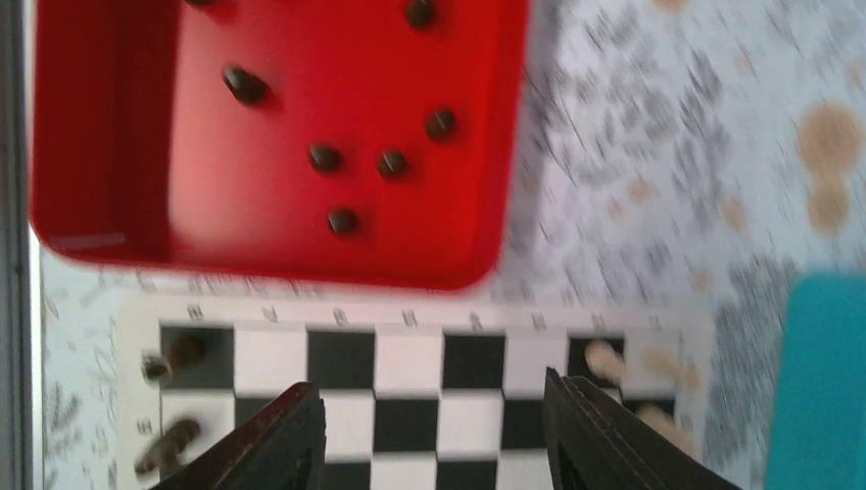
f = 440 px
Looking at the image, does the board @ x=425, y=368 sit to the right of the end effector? no
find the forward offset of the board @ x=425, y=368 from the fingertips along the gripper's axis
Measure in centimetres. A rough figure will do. Something like 12 centimetres.
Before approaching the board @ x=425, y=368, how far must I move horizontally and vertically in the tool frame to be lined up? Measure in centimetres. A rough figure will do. Go 1 centimetre to the left and 9 centimetres down.
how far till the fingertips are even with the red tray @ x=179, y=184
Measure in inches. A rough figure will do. 5 inches from the fingertips.
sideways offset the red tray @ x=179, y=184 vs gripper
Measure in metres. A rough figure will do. Around 0.13 metres to the left.
